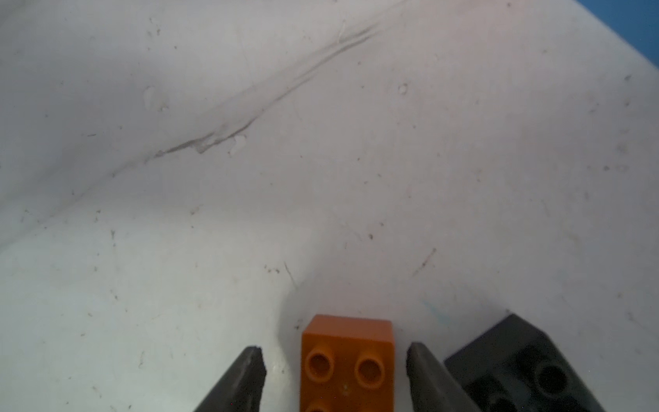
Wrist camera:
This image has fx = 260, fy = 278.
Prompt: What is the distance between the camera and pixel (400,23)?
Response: I'd estimate 11.6 cm.

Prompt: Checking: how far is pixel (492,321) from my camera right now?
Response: 10.1 cm.

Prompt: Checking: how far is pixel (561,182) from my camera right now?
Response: 10.0 cm.

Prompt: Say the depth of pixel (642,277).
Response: About 9.3 cm.

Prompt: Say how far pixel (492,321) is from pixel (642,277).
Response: roughly 5.2 cm

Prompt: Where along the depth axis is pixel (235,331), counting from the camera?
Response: Estimated at 11.8 cm.

